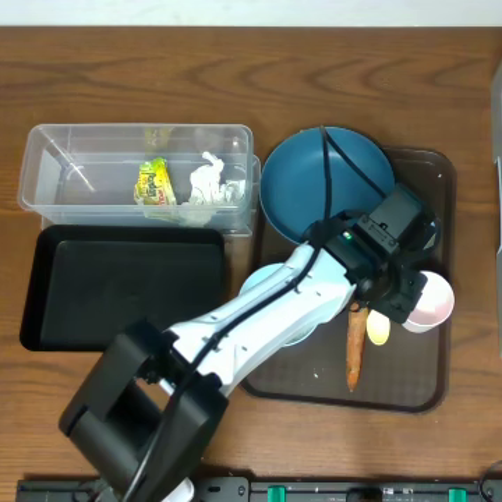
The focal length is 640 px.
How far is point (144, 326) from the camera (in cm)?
45.2
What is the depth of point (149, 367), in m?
0.49
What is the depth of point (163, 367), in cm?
47.4
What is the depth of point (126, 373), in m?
0.45
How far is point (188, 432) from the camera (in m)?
0.43
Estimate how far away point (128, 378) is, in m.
0.44
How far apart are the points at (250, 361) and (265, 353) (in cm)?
2.6
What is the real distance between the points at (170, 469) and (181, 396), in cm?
5.3
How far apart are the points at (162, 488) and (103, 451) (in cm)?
5.0
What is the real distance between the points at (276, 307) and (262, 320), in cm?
1.9
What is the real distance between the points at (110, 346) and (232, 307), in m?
0.10
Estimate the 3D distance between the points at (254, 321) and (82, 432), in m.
0.15
